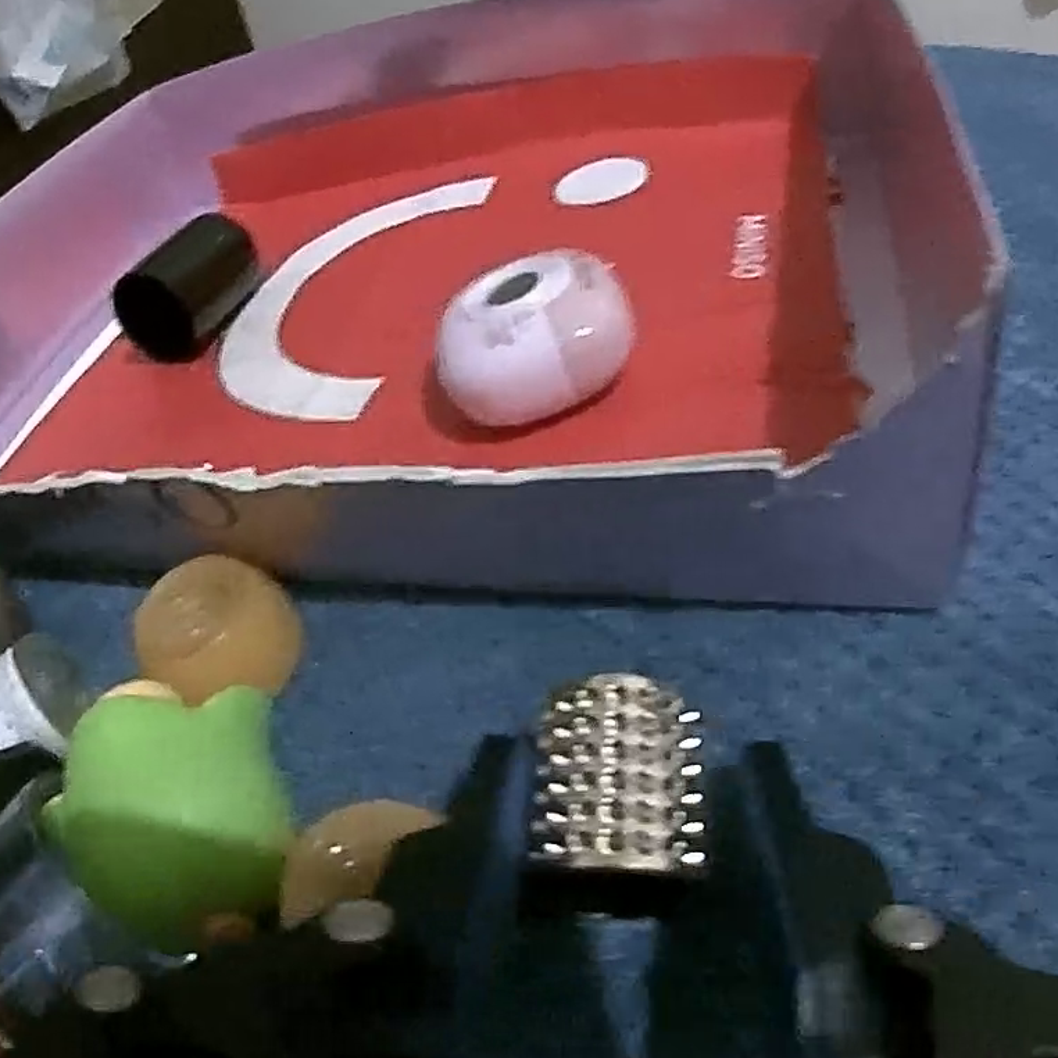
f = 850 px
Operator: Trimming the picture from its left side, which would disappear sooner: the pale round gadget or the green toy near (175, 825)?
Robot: the green toy
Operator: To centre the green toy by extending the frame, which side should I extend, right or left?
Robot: left
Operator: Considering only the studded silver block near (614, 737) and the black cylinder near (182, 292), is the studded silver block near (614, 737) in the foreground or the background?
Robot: the foreground
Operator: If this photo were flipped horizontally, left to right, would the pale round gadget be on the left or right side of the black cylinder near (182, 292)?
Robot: left
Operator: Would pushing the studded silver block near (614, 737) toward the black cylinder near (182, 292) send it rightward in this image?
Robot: no
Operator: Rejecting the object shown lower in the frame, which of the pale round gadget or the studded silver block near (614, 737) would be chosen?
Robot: the pale round gadget
